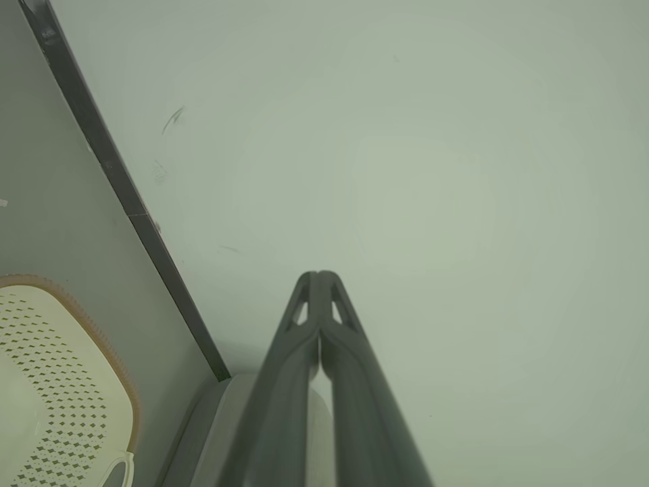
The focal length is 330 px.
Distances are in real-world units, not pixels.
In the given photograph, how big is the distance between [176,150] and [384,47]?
0.369 meters

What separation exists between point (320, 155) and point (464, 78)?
0.765 feet

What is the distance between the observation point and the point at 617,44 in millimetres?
388

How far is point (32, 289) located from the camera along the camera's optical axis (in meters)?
0.322

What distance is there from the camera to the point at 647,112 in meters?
0.425

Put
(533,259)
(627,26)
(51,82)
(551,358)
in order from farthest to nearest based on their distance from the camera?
(551,358) → (533,259) → (51,82) → (627,26)

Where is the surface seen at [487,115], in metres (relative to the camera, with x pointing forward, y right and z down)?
(0.464, 0.235, -0.186)

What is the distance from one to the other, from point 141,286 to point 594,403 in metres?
1.065

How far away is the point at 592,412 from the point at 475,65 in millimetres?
880

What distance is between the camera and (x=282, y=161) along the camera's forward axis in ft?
1.763

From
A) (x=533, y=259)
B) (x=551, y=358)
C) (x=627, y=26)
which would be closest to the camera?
(x=627, y=26)

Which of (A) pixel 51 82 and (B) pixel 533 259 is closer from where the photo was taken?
(A) pixel 51 82

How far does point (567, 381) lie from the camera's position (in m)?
0.743

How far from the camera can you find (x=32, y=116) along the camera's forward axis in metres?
0.429

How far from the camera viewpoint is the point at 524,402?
0.806 m

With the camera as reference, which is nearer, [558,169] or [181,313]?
[558,169]

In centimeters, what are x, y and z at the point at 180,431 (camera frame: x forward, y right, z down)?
(72.8, -32.4, 42.3)

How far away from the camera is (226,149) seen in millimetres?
535

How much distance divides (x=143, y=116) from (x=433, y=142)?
1.524ft

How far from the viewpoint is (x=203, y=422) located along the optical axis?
2.253 ft

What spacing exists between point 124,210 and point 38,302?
307mm

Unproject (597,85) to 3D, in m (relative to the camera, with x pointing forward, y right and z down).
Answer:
(0.418, 0.369, -0.213)
